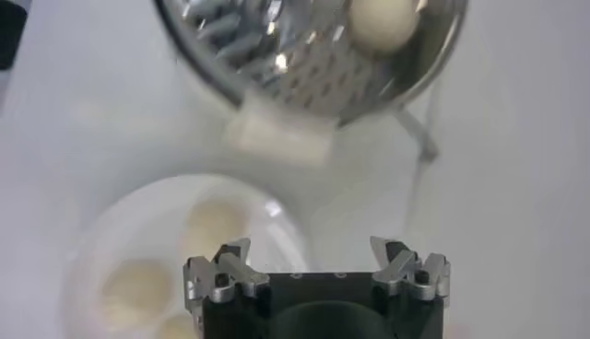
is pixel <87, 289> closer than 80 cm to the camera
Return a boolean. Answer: true
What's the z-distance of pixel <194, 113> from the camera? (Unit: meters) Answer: 0.423 m or so.
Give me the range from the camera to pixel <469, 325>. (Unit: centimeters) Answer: Roughly 38.9 cm.
